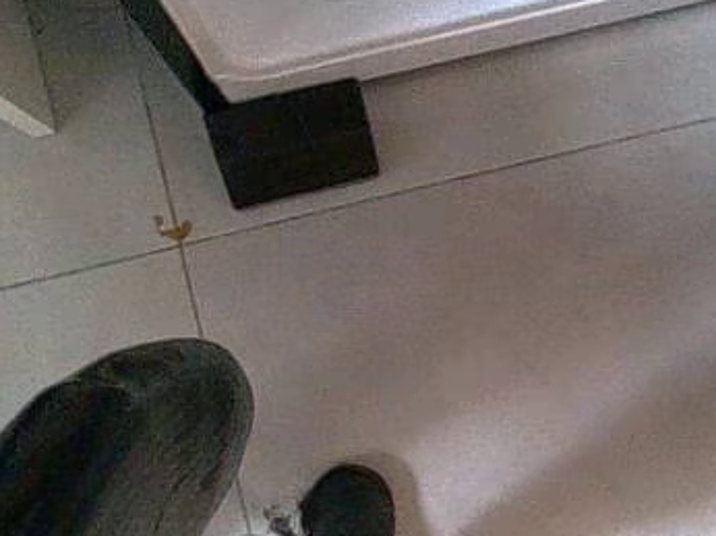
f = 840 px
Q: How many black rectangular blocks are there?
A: One
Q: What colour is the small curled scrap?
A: The small curled scrap is orange-brown.
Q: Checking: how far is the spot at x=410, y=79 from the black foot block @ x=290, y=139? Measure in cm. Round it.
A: around 10cm
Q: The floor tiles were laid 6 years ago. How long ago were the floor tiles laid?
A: 6 years ago
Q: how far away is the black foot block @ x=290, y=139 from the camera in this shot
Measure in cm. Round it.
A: around 63cm
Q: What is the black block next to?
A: The corner of a pale panel
